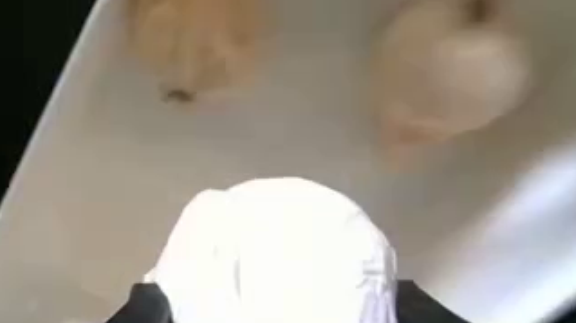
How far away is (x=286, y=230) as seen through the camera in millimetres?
95

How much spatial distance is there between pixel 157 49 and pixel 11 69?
0.265 ft

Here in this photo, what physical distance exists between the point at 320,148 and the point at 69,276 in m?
0.099

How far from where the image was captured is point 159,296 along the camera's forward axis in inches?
3.69

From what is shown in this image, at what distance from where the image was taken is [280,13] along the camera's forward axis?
0.179 meters

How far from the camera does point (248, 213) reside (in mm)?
98

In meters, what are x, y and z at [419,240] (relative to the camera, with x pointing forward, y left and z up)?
(0.191, -0.042, -0.026)

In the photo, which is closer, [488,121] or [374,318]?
[374,318]

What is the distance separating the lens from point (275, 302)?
3.42 inches

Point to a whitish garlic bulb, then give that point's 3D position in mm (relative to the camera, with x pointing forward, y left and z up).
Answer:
[280, 318], at (85, 1, -23)

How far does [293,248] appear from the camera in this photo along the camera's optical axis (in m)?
0.093

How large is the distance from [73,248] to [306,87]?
0.096 meters

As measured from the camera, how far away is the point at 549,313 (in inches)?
6.69

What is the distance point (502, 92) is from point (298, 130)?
6.2 cm

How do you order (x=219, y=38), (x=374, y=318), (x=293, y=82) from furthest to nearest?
(x=293, y=82) > (x=219, y=38) > (x=374, y=318)

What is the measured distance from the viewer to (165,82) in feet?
0.578

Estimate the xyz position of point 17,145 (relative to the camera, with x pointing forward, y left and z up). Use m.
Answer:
(0.229, 0.110, 0.007)
